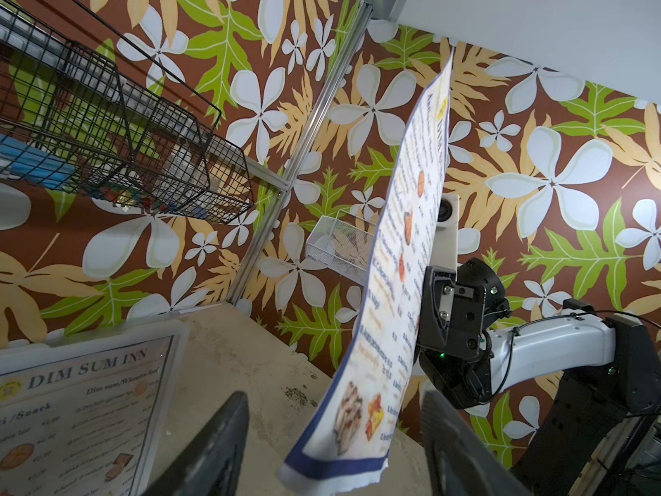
Query: Does the hand have to go higher or lower in its camera image to point at the menus seen at [337, 459]?
Result: Down.
Query: Please give the horizontal and the vertical move that line up the jaws with the menu seen at [50, 428].
Result: Left 0.206 meters, down 0.109 meters.
Query: what sideways move puts the gripper in line with the menus seen at [337, 459]?
Result: Left 0.001 meters.
Query: camera to the menu seen at [50, 428] distance pls
Result: 0.197 meters.
